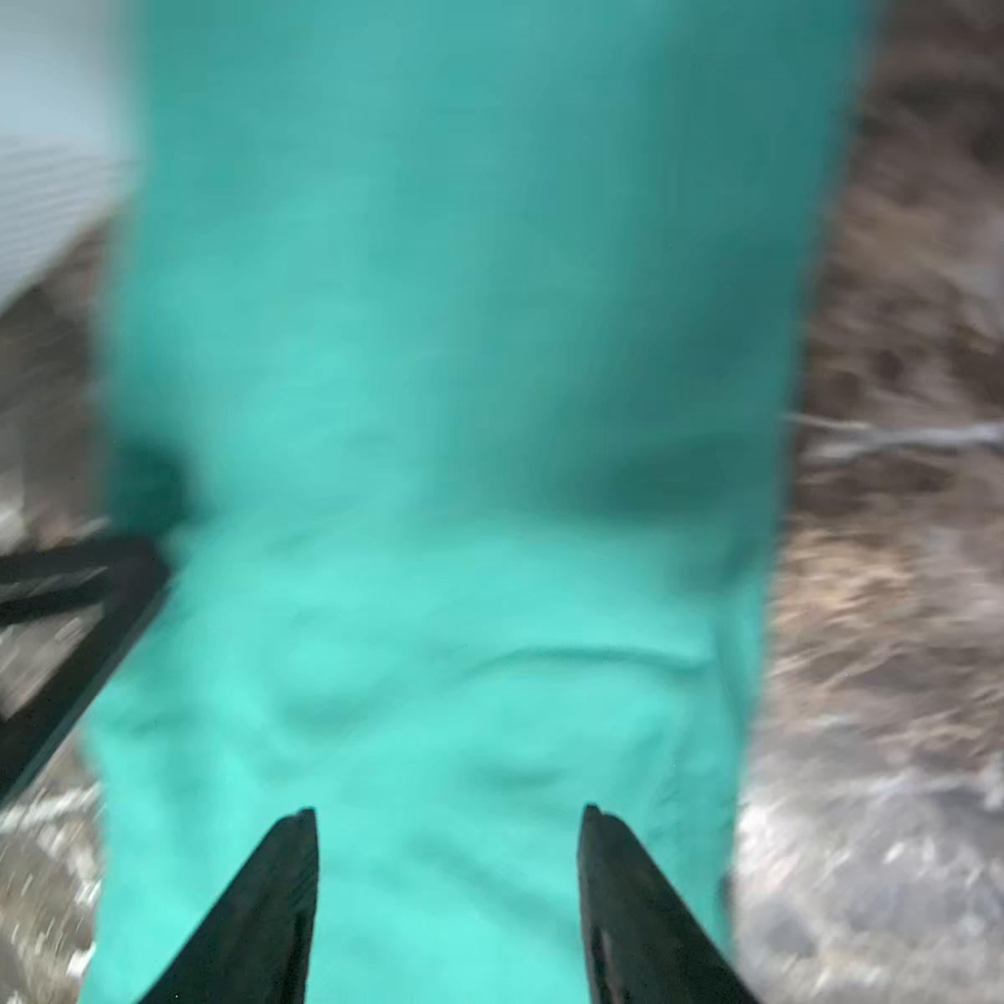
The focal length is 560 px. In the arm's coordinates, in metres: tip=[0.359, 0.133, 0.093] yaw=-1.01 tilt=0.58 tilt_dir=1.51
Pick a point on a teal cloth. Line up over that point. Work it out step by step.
Teal cloth: at (412, 248)
Where the gripper would land: (566, 668)
Gap right in the image ≈ -0.038 m
Gap up in the image ≈ 0.105 m
Image right, in the arm's axes = (cos(yaw), sin(yaw)) = (cos(-1.01), sin(-1.01)) = (0.532, -0.847)
Image up, in the arm's axes = (-sin(yaw), cos(yaw)) = (0.847, 0.532)
Move = gap right · image right + gap up · image up = -0.038 · (0.532, -0.847) + 0.105 · (0.847, 0.532) = (0.069, 0.088) m
Goal = tip + move = (0.359, 0.133) + (0.069, 0.088) = (0.428, 0.221) m
Distance to move = √(0.069² + 0.088²) = 0.112 m
Lined up already (within 0.02 m)? 0.112 ≥ 0.02, so no
